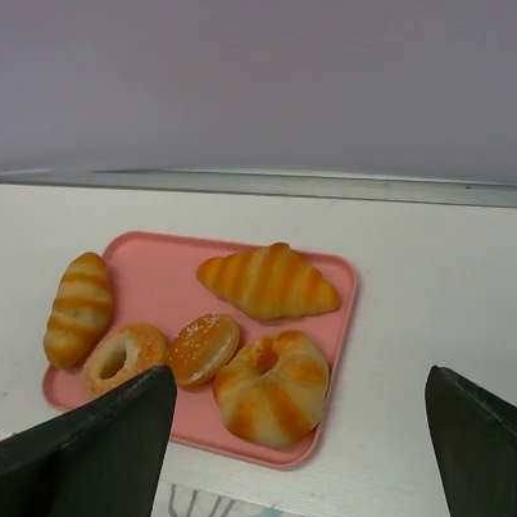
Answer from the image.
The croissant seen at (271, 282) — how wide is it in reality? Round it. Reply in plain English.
Somewhere near 7 cm.
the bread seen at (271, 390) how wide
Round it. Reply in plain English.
Close to 10 cm.
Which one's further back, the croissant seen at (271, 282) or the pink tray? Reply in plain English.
the pink tray
